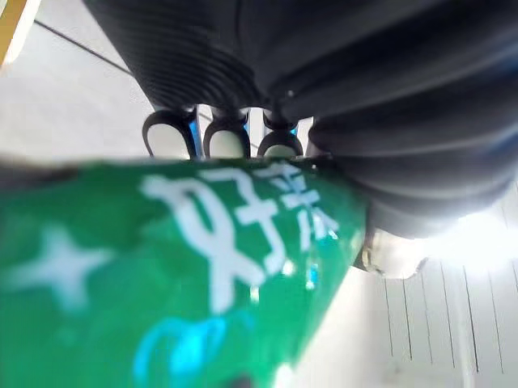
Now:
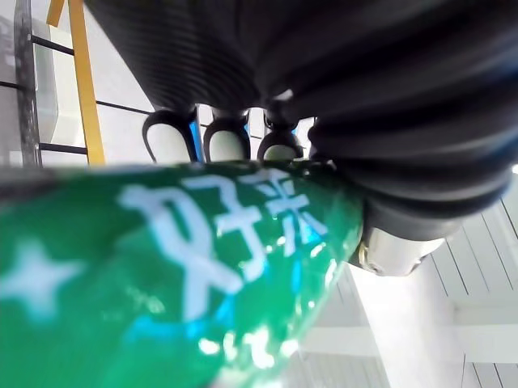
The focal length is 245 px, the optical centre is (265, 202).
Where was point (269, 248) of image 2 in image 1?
moved
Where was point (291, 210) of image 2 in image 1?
moved
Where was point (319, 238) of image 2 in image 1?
moved
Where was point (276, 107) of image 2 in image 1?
on the gripper
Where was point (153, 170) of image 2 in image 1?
on the gripper
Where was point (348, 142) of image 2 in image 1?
on the gripper
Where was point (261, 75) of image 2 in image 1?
on the gripper
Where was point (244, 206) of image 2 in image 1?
moved
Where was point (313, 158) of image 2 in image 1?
on the gripper
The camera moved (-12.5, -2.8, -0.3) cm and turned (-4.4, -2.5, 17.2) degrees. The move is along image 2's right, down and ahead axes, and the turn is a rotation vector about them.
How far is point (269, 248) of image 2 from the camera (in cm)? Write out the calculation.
In image 1: it moved, so can't triangulate
Depth ≈ 5.5 cm
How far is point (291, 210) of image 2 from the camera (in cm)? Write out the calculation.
In image 1: it moved, so can't triangulate
Depth ≈ 6.1 cm
